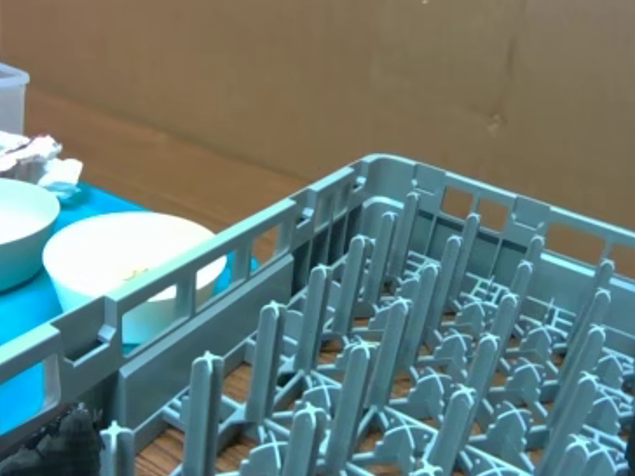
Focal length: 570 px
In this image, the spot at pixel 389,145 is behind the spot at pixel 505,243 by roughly 6 inches.
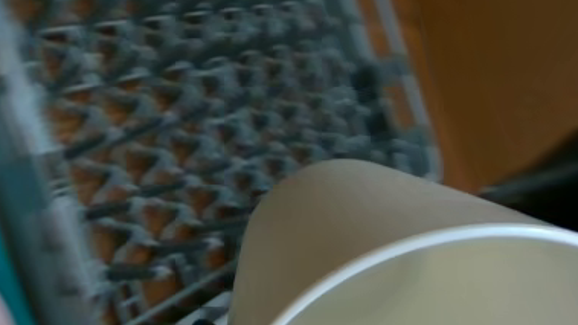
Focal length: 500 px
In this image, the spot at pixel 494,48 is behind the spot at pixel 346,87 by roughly 7 inches.
